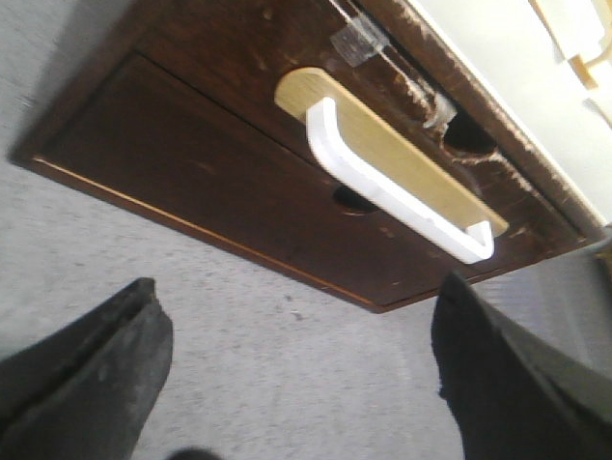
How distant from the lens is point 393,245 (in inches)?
13.85

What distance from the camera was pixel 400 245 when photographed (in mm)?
352

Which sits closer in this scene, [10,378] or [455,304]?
[10,378]

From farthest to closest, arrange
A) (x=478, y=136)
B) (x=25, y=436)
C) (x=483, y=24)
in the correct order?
(x=478, y=136), (x=483, y=24), (x=25, y=436)

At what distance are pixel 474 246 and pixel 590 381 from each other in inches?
9.55

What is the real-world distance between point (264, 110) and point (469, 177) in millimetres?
133

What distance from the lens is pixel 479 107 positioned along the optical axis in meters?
0.234

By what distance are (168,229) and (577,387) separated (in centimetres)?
28.6

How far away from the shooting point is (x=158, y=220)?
0.314 metres

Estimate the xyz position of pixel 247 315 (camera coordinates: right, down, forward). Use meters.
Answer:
(-0.042, 0.062, 0.345)

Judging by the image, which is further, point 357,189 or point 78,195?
point 78,195

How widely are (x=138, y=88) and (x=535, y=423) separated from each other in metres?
0.205

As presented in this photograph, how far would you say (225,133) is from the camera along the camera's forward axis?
0.800 ft

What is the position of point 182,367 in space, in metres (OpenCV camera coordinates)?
(-0.075, 0.083, 0.294)

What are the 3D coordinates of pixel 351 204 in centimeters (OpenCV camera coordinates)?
(3.0, -1.7, 30.5)

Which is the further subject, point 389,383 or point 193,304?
point 389,383

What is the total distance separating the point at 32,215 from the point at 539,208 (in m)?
0.312

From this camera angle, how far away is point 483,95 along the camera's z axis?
0.228 metres

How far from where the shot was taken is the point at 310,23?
0.627ft

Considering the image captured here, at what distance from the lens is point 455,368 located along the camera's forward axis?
10.5 cm

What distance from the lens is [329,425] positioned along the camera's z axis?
36.7cm

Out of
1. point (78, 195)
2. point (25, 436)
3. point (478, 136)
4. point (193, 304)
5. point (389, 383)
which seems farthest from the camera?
point (389, 383)

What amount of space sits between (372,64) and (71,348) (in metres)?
0.174
